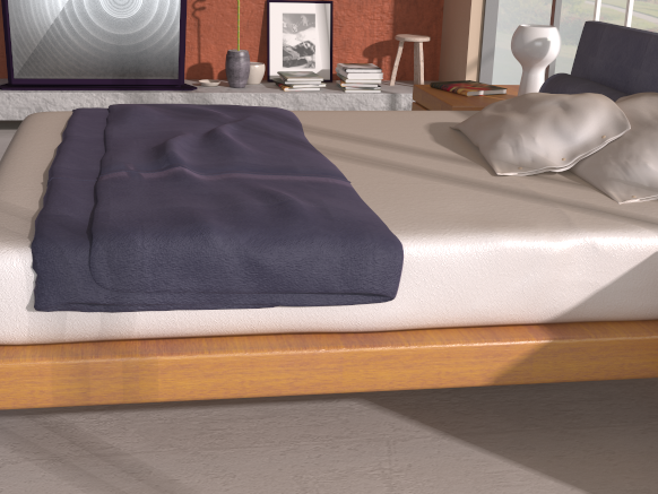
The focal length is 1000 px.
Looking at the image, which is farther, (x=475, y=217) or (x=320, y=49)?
(x=320, y=49)

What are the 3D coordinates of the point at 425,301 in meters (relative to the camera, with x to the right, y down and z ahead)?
(0.24, 0.14, 2.55)

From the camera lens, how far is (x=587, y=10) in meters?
22.7

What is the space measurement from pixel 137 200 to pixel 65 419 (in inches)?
25.0

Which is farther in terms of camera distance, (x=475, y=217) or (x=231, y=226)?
(x=475, y=217)

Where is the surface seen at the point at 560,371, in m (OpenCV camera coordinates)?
(0.60, 0.32, 2.62)

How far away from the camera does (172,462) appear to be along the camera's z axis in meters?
2.51

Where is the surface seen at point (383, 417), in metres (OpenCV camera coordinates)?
(0.15, 0.47, 2.80)

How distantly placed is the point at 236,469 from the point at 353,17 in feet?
16.4

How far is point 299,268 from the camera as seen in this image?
2.42m

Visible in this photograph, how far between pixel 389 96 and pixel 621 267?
413 cm

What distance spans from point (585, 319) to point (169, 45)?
14.1 feet

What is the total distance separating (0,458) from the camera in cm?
250

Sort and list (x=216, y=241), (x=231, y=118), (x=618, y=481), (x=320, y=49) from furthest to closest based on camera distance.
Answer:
(x=320, y=49)
(x=231, y=118)
(x=618, y=481)
(x=216, y=241)

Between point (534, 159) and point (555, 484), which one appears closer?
point (555, 484)

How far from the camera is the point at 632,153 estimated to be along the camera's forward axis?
120 inches

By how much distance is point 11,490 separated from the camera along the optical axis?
7.75 feet

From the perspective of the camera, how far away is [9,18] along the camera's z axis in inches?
240

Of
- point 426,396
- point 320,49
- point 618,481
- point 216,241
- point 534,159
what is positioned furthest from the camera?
point 320,49

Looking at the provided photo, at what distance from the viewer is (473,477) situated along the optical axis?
99.0 inches

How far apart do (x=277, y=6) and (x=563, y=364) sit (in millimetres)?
4744

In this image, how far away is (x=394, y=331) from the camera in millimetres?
2590

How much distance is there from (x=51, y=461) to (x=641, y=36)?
2.65 metres
